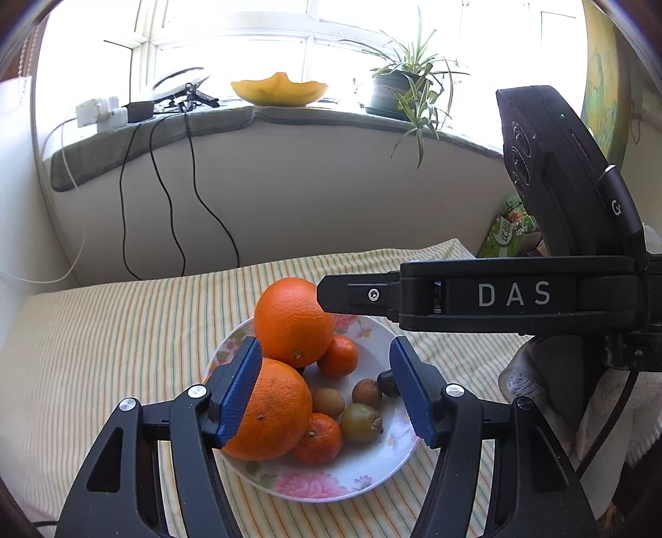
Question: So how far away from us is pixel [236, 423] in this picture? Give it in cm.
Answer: 7.6 centimetres.

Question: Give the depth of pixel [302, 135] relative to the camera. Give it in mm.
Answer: 378 millimetres.

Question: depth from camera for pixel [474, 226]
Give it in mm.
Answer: 659 millimetres.

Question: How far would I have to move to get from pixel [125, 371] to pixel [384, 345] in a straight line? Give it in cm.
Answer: 25.8 centimetres.

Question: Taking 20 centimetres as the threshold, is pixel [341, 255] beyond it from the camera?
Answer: Yep.

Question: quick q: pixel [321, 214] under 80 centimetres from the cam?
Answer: Yep.

